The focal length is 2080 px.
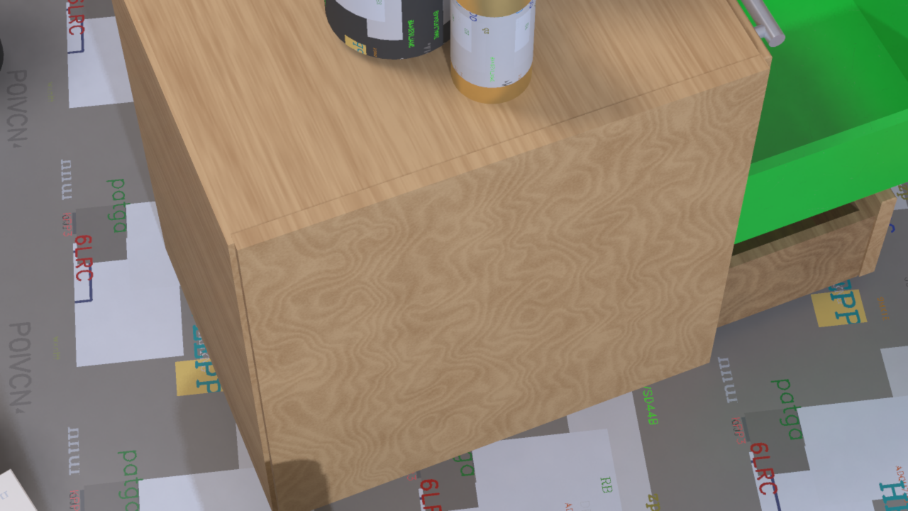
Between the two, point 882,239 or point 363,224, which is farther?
point 882,239

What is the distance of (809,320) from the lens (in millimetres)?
1462

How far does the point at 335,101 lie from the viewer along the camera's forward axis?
115.3 centimetres

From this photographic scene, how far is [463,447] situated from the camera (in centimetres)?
139.8

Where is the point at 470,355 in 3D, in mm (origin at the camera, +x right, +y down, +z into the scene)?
(10, 62, 1297)

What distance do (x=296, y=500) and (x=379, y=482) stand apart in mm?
60

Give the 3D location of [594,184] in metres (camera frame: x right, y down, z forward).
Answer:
(0.081, -0.040, 1.191)

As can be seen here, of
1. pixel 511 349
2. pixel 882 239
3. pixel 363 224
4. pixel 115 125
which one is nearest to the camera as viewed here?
pixel 363 224

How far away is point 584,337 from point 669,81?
0.773 feet

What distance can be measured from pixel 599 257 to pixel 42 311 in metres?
0.432

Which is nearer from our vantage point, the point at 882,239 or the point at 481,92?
the point at 481,92

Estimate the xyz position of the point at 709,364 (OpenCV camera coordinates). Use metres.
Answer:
(0.177, 0.076, 1.443)

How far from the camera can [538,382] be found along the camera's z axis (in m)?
1.365

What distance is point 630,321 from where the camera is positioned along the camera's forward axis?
4.417 feet

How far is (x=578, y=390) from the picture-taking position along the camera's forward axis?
4.587 feet

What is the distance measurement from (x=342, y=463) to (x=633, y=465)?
20.1cm

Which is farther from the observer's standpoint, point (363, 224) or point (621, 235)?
point (621, 235)

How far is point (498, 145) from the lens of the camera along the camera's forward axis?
44.73 inches

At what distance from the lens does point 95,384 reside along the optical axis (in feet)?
4.709

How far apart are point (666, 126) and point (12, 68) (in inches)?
24.35

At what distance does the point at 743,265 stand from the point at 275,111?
386 millimetres

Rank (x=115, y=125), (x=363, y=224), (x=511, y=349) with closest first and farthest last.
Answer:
(x=363, y=224), (x=511, y=349), (x=115, y=125)

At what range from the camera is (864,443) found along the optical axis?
4.626ft
